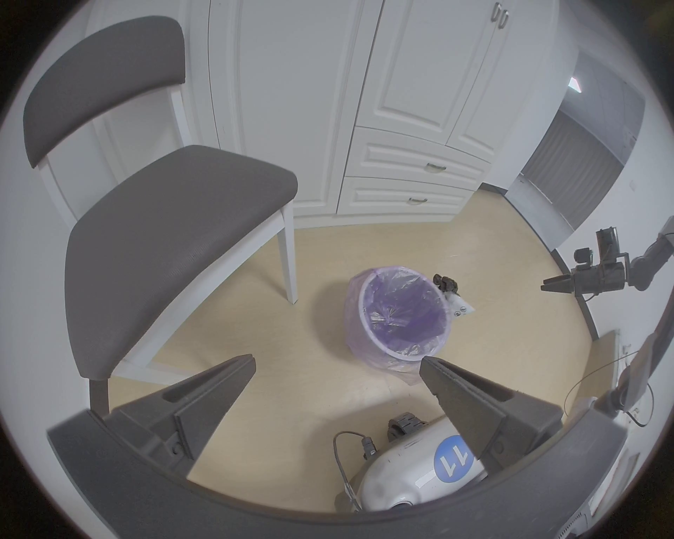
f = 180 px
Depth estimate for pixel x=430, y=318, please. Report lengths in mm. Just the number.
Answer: 420
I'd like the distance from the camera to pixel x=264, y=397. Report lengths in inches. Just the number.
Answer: 16.8
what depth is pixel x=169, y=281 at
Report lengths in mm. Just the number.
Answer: 140
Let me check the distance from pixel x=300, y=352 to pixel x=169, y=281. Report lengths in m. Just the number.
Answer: 0.450
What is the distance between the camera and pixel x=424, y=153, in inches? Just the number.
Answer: 23.2
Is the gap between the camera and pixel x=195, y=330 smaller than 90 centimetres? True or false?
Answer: True.
